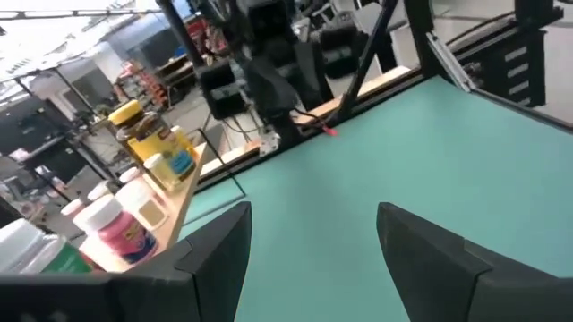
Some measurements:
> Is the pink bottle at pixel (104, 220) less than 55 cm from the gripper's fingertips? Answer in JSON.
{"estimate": true}
